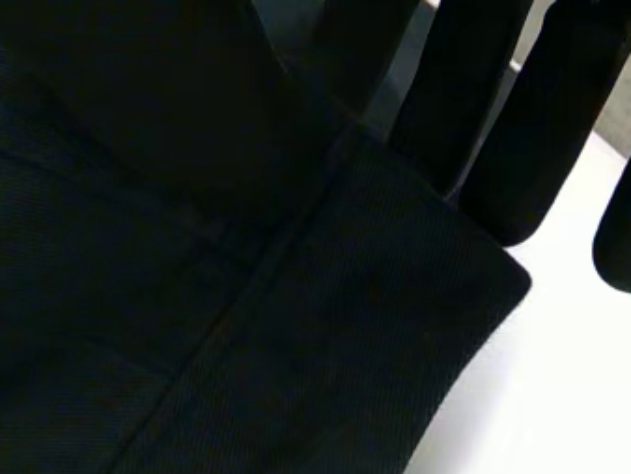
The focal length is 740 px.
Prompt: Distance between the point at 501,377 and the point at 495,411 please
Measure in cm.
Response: 1.9

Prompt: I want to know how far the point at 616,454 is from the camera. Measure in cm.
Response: 27.1

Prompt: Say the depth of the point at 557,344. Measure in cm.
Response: 31.0

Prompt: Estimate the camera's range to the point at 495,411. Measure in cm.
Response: 25.7

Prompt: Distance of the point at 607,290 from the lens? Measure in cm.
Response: 37.4

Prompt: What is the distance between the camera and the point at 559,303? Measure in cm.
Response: 33.8

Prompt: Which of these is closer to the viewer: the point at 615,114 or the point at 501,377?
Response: point at 501,377

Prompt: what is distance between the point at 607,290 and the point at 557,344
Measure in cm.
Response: 8.3

